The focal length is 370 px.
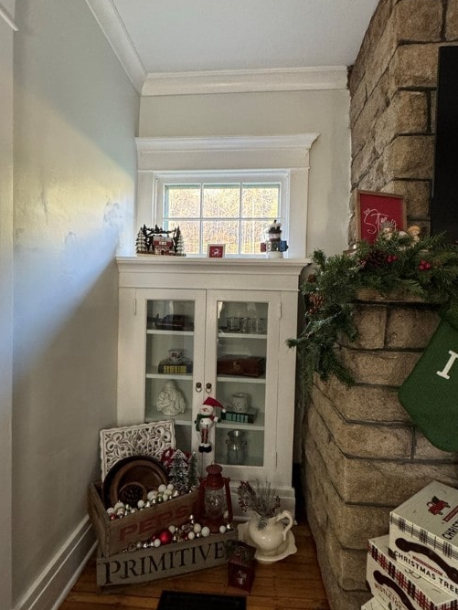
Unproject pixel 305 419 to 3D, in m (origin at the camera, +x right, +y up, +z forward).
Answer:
(0.44, -0.66, 2.10)

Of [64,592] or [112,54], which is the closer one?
[64,592]

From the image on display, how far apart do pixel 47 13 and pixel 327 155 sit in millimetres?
1525

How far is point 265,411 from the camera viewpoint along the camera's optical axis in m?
2.00

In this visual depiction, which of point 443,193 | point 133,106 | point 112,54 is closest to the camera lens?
point 443,193

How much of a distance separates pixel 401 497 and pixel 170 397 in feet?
4.09

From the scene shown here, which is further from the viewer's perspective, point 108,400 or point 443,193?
point 108,400

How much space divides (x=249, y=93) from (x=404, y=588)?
7.97ft

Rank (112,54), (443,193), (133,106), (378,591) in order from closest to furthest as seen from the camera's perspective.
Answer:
(378,591), (443,193), (112,54), (133,106)

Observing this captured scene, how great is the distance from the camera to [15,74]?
116cm

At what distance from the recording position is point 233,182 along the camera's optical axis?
91.6 inches

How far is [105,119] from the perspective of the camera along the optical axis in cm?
182

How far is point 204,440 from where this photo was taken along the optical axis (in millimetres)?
1948

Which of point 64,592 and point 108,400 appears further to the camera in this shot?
point 108,400

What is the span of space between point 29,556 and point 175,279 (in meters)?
1.34

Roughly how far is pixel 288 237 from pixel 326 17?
107cm

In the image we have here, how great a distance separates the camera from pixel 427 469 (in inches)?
50.4

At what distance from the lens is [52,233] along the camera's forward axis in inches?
54.4

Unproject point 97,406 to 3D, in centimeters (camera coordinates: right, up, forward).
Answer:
(-65, -51, 181)

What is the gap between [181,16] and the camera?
1.74 meters

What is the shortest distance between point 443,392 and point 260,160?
1635 millimetres

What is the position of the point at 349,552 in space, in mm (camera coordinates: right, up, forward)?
(438, -898, 1314)

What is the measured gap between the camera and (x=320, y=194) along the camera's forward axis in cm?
221
